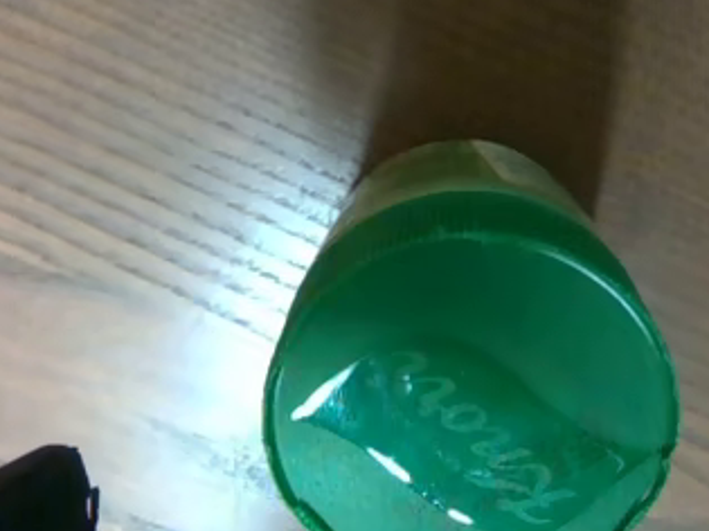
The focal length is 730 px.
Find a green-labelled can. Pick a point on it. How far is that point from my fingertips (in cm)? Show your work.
Where the fingertips would meet: pixel (443, 491), depth: about 9.5 cm
Green-labelled can: pixel (473, 408), depth: about 11.2 cm
Ahead = object depth - fingertip depth = 11.2 - 9.5 = 1.7 cm
Right of the fingertips: about 0.4 cm
Down from the fingertips: about -0.7 cm
Total distance = sqrt(ahead^2 + right^2 + down^2) = sqrt(1.7^2 + 0.4^2 + (-0.7)^2) = 1.9 cm
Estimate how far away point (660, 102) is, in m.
0.183
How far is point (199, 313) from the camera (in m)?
0.197
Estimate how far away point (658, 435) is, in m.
0.114
